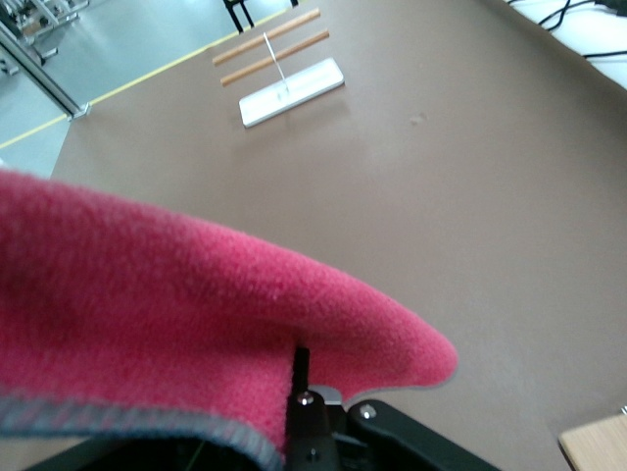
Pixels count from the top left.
Next: the cloth near (196, 305) or the spot at (460, 399), which is closer to the camera? -> the cloth near (196, 305)
What's the as-the-crow-flies distance from the spot at (571, 394) to the spot at (584, 373)? -> 0.027m
Can you estimate how far the cloth near (196, 305) is from the spot at (221, 163)? -> 0.728m
How far back from the lens is the spot at (612, 165)? -> 0.506m
camera distance: the spot at (68, 431) less than the spot at (584, 373)? -> yes
Of the spot at (77, 429) and the spot at (571, 394), which one is farther from the camera? -> the spot at (571, 394)
Report the depth value at the spot at (221, 163). -> 0.802m
